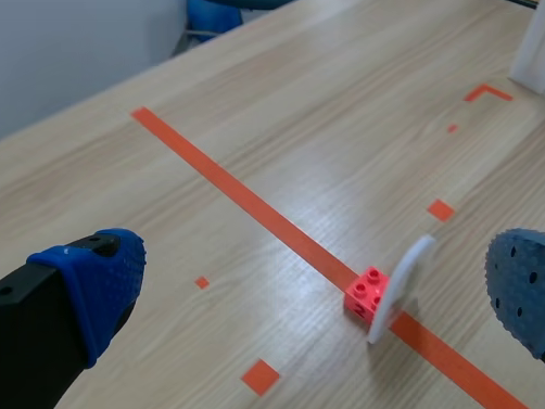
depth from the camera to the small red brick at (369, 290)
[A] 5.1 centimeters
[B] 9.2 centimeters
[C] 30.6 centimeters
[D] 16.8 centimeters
[C]
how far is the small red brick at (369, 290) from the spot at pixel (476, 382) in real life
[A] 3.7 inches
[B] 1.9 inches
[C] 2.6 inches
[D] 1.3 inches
[A]
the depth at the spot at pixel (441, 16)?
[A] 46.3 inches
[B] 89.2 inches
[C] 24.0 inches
[C]
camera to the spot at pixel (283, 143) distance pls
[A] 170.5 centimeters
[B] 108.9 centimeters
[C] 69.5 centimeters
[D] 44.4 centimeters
[D]
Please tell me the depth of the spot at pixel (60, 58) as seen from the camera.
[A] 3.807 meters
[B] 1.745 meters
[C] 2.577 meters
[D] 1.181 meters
[D]
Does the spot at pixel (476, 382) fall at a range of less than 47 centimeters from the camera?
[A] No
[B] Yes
[B]
